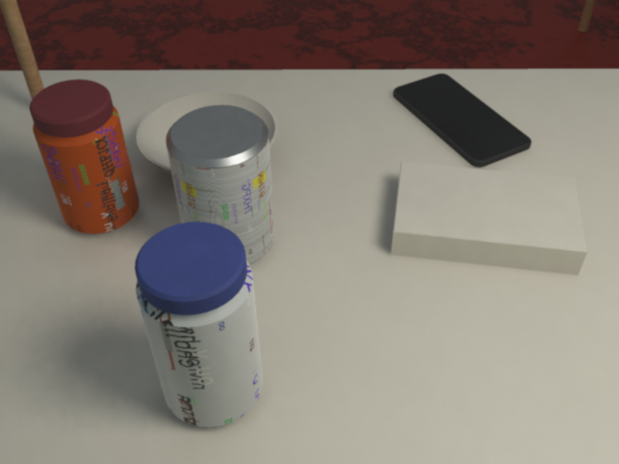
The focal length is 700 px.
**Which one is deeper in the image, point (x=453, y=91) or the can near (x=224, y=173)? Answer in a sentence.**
The farther one is point (x=453, y=91).

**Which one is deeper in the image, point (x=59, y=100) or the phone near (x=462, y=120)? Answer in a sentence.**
The farther one is the phone near (x=462, y=120).

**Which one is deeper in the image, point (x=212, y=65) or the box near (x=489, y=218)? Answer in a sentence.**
The farther one is point (x=212, y=65).

